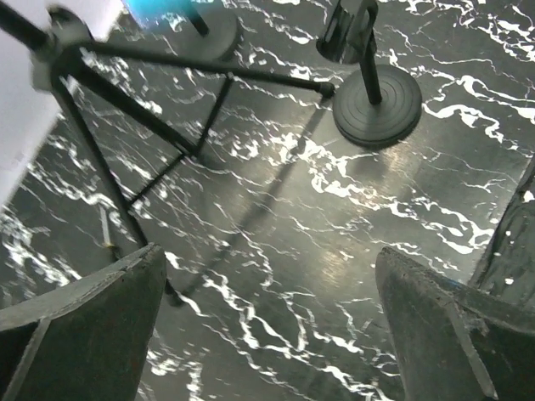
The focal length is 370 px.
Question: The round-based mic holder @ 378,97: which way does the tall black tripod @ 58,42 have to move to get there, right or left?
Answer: Right.

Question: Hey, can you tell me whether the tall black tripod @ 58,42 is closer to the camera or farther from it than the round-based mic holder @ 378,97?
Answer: Closer.

